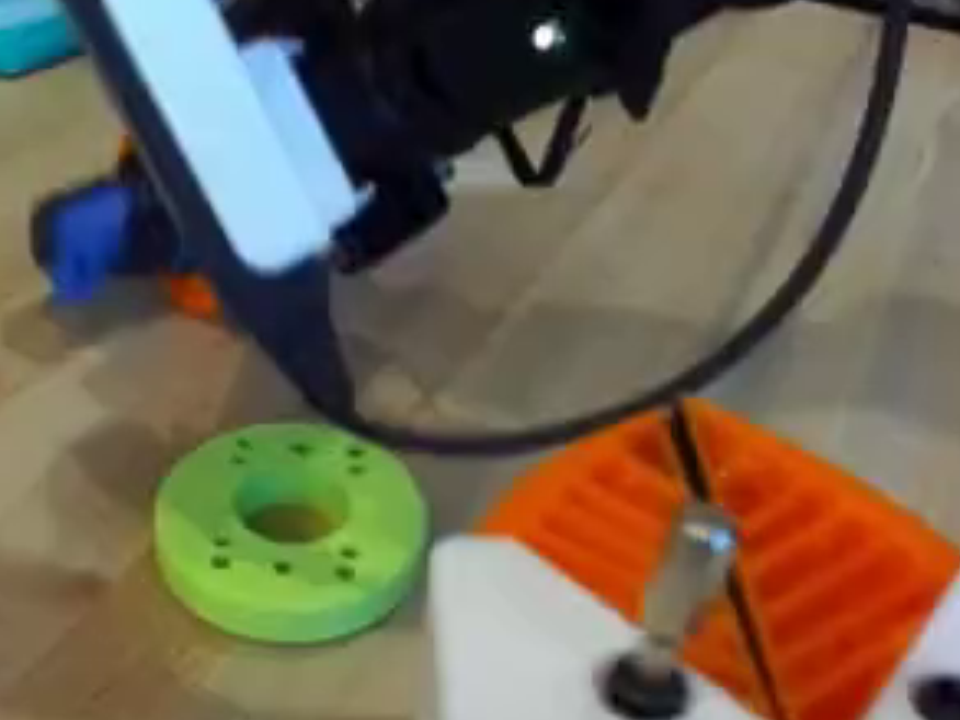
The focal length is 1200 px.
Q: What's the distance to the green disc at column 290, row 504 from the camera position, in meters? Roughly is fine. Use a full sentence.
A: The green disc at column 290, row 504 is at a depth of 0.41 meters.
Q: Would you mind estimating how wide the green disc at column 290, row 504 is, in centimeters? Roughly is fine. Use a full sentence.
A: The span of the green disc at column 290, row 504 from edge to edge is 9 centimeters.
